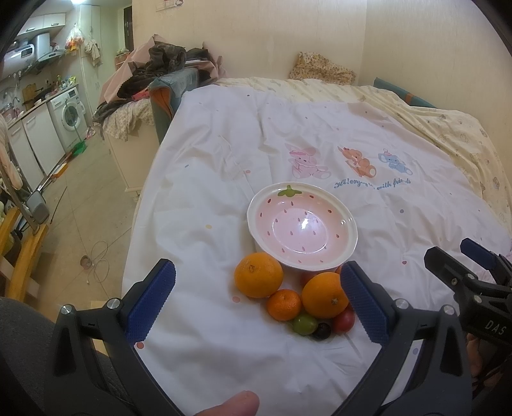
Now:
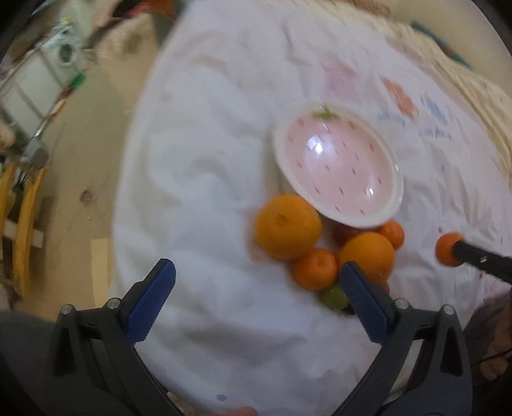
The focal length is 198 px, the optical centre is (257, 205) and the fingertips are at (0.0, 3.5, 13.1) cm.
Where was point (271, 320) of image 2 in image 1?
[251, 343]
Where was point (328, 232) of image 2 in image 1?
[295, 280]
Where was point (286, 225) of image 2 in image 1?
[254, 272]
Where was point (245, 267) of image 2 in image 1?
[229, 306]
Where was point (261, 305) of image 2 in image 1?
[243, 332]
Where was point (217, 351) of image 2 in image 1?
[207, 369]
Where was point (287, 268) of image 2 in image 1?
[262, 306]
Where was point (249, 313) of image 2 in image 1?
[234, 338]
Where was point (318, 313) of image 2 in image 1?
[291, 339]
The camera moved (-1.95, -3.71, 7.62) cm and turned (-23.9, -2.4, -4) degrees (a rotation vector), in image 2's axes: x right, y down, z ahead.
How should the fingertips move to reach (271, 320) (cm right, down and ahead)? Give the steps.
In image 1: (251, 343)
Lens distortion: too large to triangulate
Estimated depth ≈ 16.2 cm
Right of the camera ≈ 1.4 cm
Down from the camera ≈ 10.7 cm
From the fingertips = (right, down, depth) - fingertips = (1.4, 10.7, 16.2) - (0.0, 3.5, 13.1) = (1.4, 7.2, 3.1) cm
If I closed now, would that point be between the fingertips? no
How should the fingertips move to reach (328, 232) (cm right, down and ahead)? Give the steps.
In image 1: (295, 280)
Lens distortion: too large to triangulate
Estimated depth ≈ 21.3 cm
Right of the camera ≈ 8.1 cm
Down from the camera ≈ 3.1 cm
From the fingertips = (right, down, depth) - fingertips = (8.1, 3.1, 21.3) - (0.0, 3.5, 13.1) = (8.1, -0.4, 8.2) cm
If I closed now, would that point be between the fingertips? no
